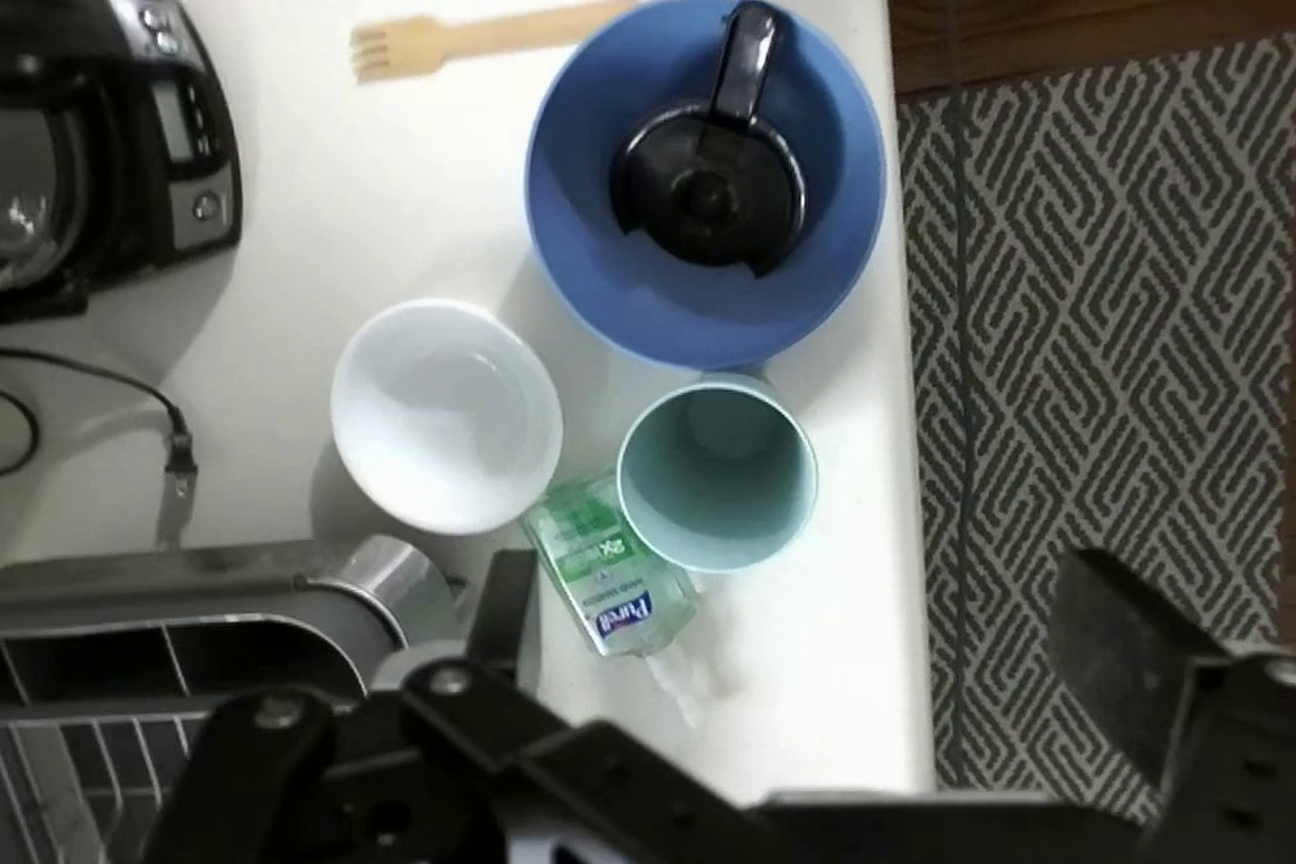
The white bowl is approximately 14 centimetres in width.
Measured in 3D, the distance from the white bowl at pixel x=446, y=398 to the teal cup at pixel x=718, y=470 is 17 centimetres.
